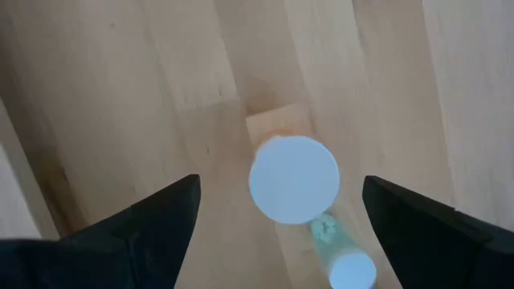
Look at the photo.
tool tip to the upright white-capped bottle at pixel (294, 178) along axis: 2 centimeters.
